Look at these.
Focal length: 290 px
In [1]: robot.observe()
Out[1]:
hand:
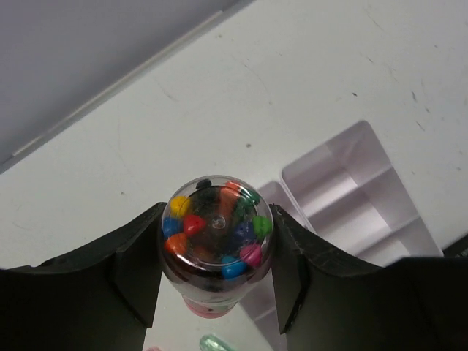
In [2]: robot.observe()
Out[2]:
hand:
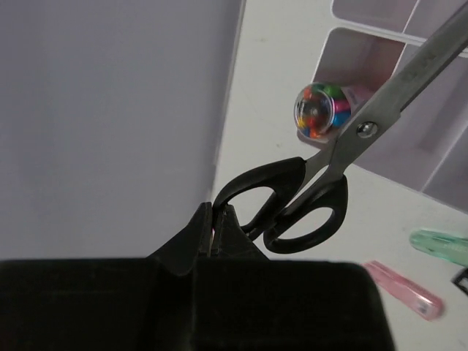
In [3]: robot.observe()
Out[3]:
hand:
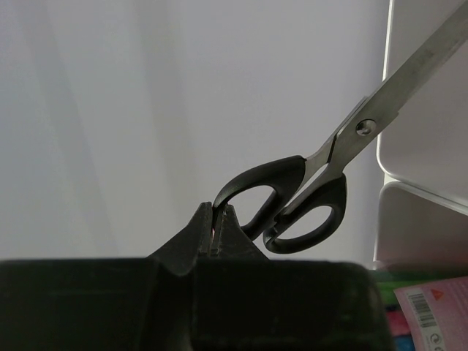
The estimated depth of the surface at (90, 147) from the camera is 20 inches.
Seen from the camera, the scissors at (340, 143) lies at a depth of 5 inches.
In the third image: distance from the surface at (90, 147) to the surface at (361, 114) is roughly 20 inches
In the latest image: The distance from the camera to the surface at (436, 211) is 5 inches.
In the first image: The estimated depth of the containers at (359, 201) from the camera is 14 inches.
